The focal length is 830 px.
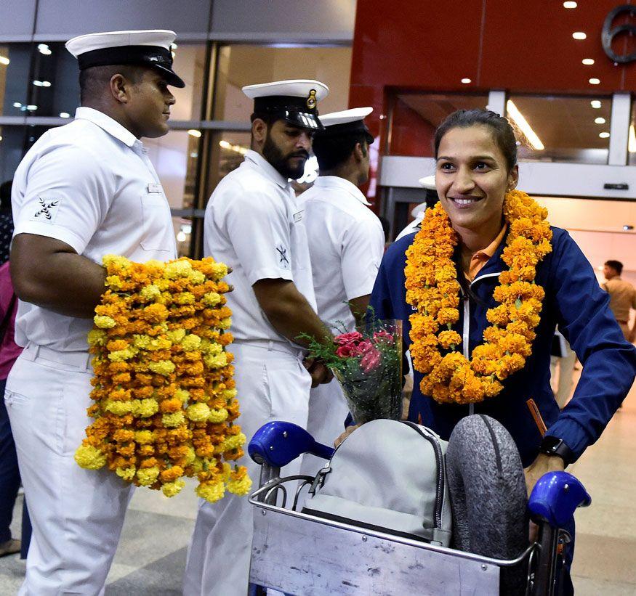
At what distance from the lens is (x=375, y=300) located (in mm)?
2414

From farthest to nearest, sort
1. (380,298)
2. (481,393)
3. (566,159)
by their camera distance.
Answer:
1. (566,159)
2. (380,298)
3. (481,393)

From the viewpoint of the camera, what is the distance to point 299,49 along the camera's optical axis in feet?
32.4

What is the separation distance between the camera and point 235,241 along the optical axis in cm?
301

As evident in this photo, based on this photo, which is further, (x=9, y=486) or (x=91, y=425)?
(x=9, y=486)

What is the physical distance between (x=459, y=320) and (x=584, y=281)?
0.34 metres

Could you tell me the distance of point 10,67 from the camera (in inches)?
435

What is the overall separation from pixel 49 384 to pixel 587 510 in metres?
4.09

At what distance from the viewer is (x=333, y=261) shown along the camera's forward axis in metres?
3.67

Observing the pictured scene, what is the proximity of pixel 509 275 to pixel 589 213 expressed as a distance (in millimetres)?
11123

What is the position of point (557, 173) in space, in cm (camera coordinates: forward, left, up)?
(899, -260, 136)

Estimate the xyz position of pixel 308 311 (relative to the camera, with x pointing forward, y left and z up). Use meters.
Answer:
(3.02, 0.03, -0.05)

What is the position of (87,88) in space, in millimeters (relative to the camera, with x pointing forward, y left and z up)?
(2607, 726, 659)

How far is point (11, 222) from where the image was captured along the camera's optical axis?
3.98 m

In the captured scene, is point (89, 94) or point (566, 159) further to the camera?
point (566, 159)

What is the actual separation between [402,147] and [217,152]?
2.32 metres

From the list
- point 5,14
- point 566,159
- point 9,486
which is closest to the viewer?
point 9,486

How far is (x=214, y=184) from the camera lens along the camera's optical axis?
10.4 m

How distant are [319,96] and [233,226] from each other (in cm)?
83

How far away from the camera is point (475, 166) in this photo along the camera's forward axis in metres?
2.09

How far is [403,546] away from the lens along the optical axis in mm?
1452

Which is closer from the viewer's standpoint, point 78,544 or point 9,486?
point 78,544

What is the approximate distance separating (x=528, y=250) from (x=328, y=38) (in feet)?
26.9
